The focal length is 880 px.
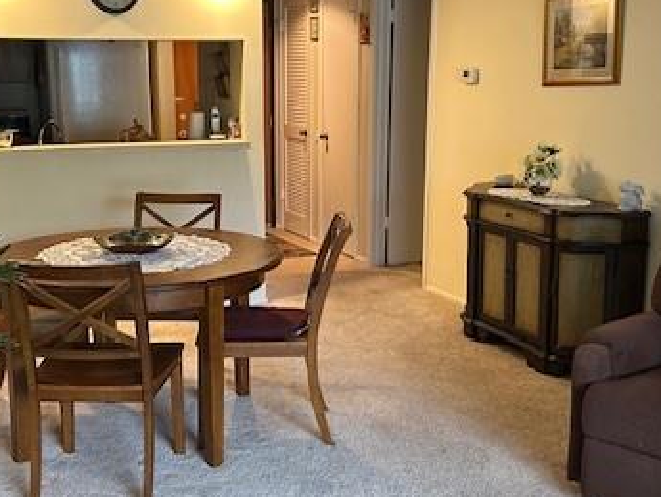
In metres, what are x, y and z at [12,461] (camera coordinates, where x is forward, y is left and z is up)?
(3.24, 1.20, -0.80)

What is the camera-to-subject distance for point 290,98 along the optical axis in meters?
7.57

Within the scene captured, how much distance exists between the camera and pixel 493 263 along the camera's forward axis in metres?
4.69

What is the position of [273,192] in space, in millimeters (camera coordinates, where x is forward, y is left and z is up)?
(8164, 540, 518)

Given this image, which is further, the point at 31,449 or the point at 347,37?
the point at 347,37

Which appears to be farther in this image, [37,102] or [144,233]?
[37,102]

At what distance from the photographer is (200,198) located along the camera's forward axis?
14.4 ft

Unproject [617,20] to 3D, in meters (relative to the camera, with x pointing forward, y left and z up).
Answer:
(4.24, -1.35, 1.08)

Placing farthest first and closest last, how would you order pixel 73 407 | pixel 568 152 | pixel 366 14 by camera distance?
pixel 366 14
pixel 568 152
pixel 73 407

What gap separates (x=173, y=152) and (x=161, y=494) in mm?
2602

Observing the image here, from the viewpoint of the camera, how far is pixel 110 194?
5061 millimetres

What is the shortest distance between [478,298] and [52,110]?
2654 mm

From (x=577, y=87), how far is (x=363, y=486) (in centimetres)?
245

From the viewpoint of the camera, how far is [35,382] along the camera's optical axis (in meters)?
2.88

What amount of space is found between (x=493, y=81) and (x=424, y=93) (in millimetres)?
1312

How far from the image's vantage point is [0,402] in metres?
3.83

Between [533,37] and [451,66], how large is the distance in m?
0.81

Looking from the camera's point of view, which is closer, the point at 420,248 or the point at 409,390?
the point at 409,390

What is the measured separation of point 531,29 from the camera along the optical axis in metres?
4.81

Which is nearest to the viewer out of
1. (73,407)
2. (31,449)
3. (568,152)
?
(31,449)

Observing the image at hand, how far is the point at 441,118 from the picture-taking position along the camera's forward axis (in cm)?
566

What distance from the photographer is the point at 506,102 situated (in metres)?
5.04

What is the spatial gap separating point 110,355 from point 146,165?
2372 mm
